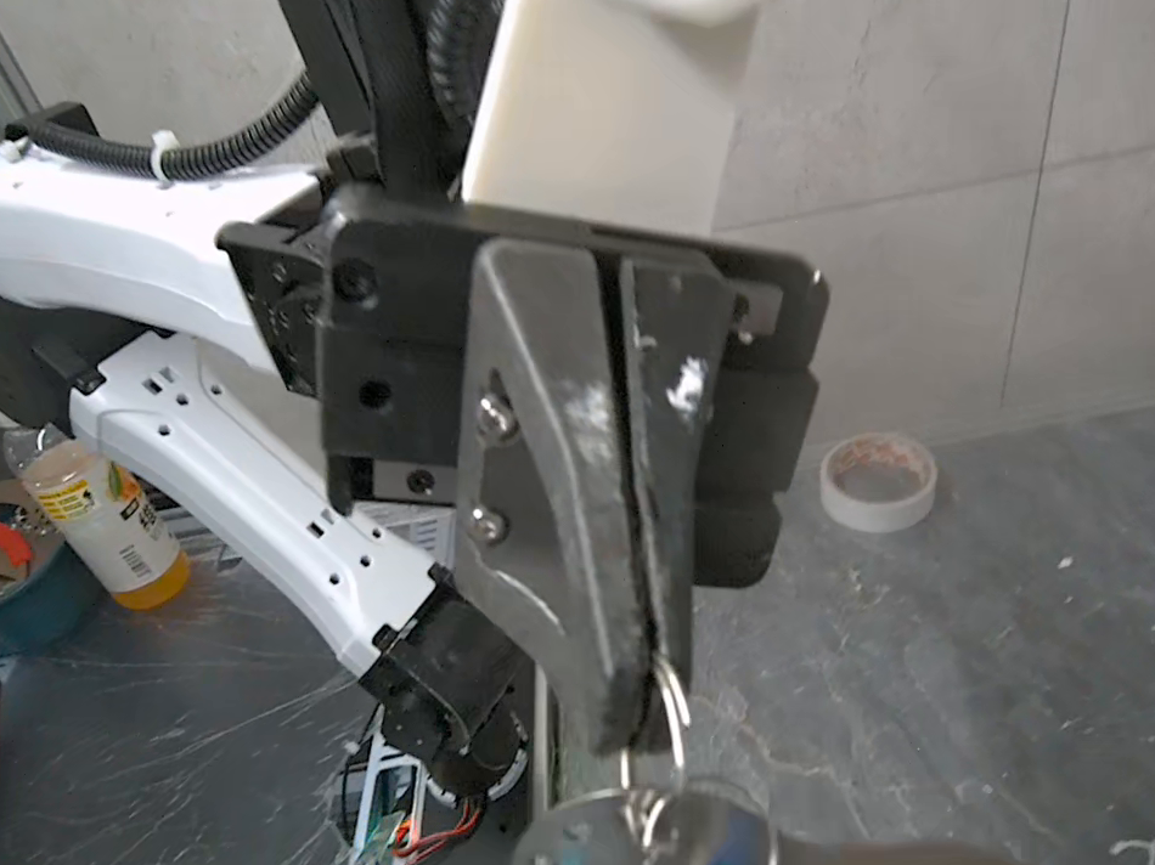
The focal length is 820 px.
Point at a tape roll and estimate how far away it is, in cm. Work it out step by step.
Position in the image: (879, 475)
Edge pixels: (820, 484), (936, 484)
Span in pixels = 936 - 820 = 116 px
Physical span: about 9.4 cm
Depth = focal length * physical span / span in pixels = 820 * 9.4 / 116 = 66.4 cm
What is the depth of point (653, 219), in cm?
16.3
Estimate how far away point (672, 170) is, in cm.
15.5
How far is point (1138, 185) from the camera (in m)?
0.674
